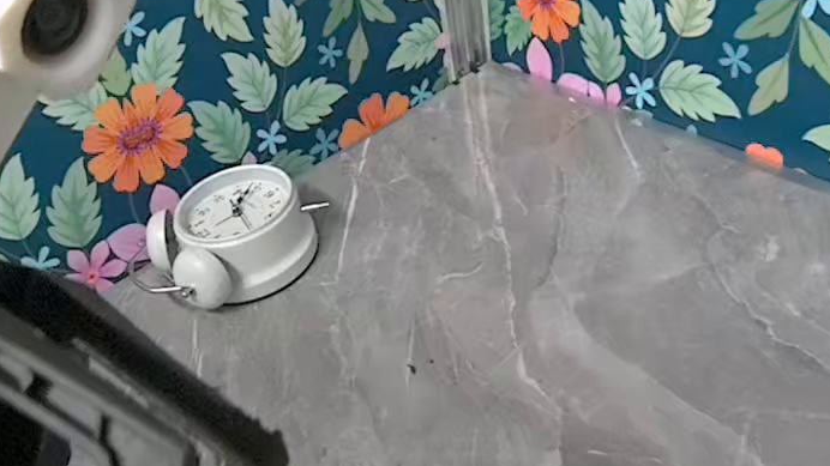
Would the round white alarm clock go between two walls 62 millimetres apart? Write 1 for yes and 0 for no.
0
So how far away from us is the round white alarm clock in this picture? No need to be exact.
About 619 millimetres
